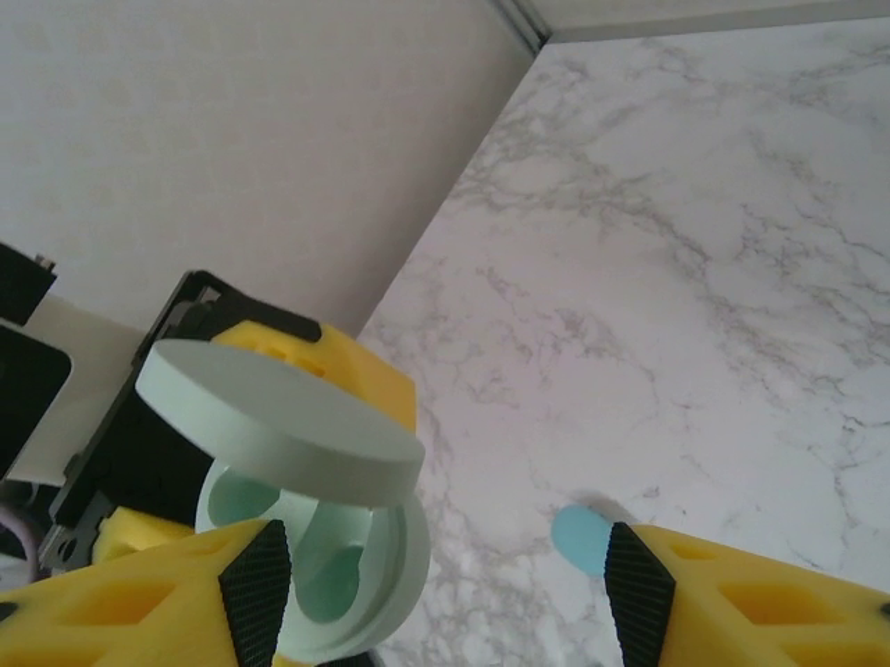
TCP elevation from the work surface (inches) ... 13
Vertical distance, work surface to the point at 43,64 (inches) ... 17
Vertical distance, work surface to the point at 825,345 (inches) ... 0
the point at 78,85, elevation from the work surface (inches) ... 16
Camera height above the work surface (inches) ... 16
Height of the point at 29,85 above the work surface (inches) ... 17
